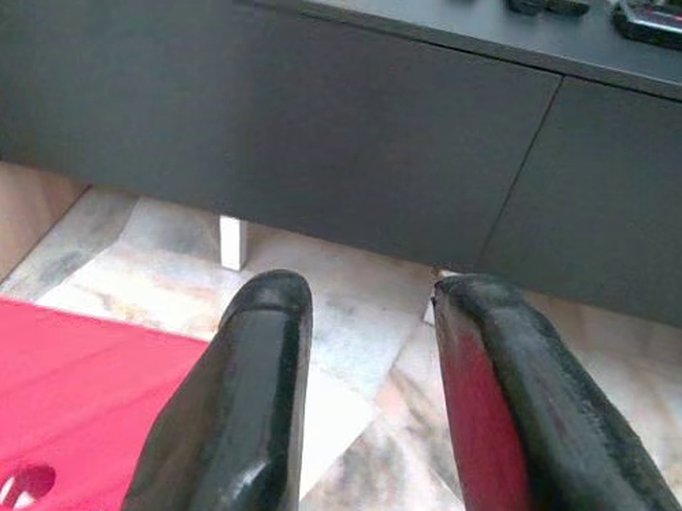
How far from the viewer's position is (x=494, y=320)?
0.07 m

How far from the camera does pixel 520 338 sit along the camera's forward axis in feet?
0.23

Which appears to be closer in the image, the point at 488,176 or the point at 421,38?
the point at 421,38

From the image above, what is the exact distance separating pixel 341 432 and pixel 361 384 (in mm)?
95

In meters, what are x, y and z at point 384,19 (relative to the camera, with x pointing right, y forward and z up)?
(0.047, 0.599, 0.253)

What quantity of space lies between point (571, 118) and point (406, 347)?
50.0cm

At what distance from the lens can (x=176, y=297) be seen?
3.287 feet

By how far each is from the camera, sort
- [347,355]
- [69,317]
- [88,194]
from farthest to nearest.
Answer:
[88,194] > [347,355] > [69,317]

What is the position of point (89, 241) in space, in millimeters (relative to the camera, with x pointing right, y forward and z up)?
(-490, 1070, 27)

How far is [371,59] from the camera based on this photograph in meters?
0.63

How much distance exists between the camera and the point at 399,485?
802 millimetres

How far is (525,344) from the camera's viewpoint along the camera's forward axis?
0.07 metres

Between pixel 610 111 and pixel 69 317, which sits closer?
pixel 69 317

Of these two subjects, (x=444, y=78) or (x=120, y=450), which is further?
(x=444, y=78)

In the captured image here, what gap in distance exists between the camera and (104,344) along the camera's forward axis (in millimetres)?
396

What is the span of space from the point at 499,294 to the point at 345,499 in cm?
77.9

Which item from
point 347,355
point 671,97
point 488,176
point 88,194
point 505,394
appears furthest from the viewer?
point 88,194

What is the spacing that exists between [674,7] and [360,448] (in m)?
0.74

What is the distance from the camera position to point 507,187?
0.71 meters

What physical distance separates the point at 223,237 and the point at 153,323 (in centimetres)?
19.5

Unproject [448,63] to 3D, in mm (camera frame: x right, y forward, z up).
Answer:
(120, 618, 212)

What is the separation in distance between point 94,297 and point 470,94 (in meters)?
0.72

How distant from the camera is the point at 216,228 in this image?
114.8cm
